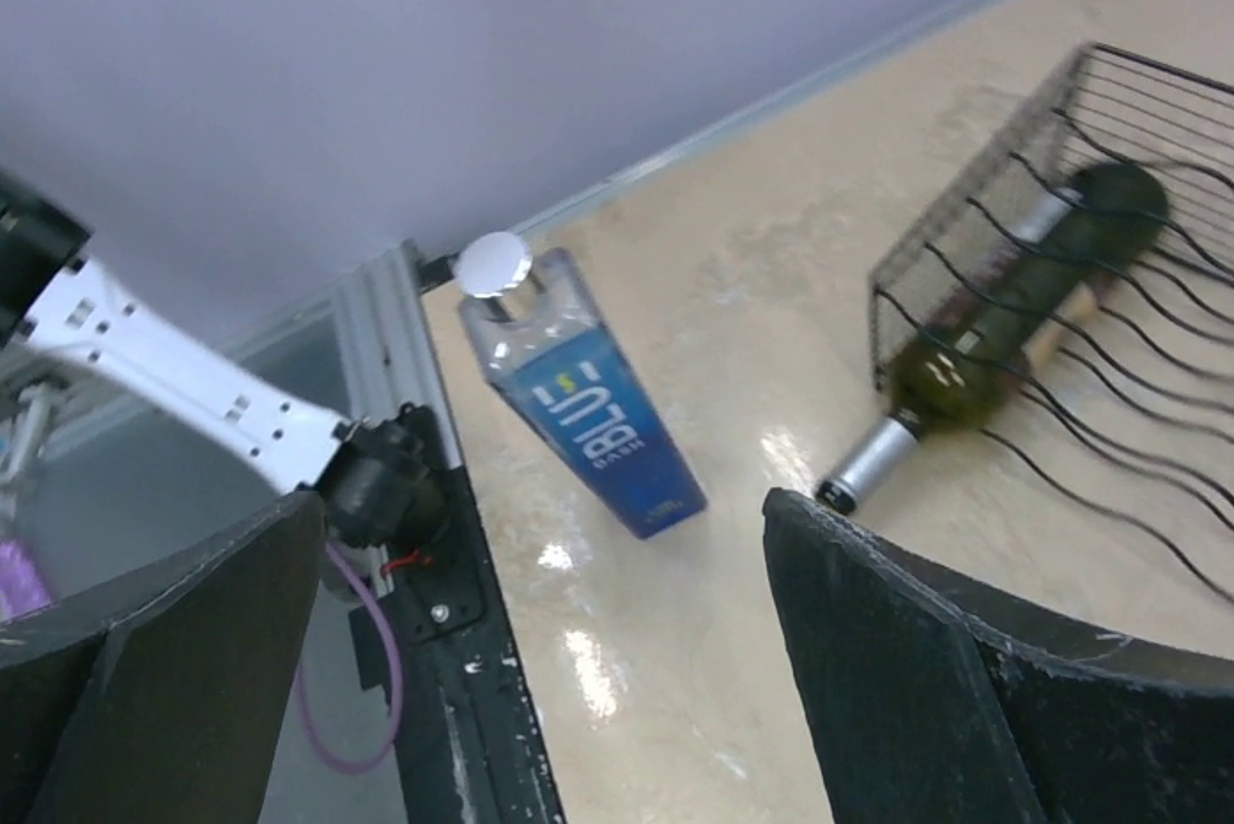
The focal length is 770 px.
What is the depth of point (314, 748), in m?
0.595
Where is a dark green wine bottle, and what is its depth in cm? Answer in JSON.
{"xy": [1045, 282], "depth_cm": 47.5}
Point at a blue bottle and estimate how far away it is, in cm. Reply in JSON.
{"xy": [555, 364], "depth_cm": 35.1}
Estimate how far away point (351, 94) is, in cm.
63.4
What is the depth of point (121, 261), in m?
0.708
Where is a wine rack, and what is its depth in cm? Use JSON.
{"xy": [1153, 399], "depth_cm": 49.3}
